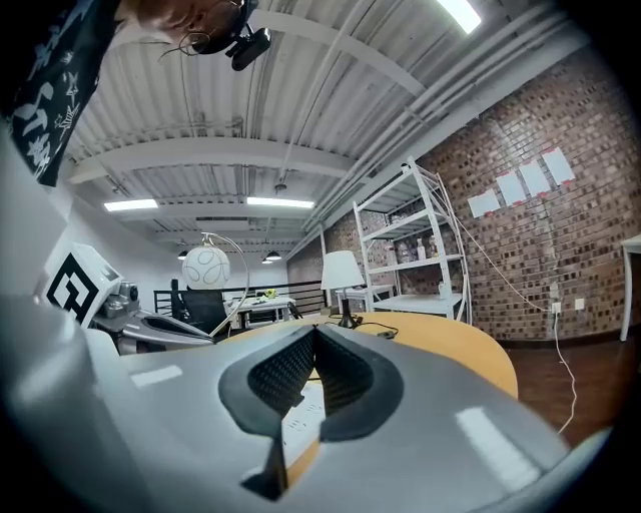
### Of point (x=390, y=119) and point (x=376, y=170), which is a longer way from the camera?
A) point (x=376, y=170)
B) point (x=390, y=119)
A

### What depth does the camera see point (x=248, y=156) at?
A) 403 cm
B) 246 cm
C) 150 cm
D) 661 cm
C

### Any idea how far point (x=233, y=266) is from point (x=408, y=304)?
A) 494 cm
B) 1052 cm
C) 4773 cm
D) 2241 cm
A

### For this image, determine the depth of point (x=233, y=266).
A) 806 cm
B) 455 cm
B

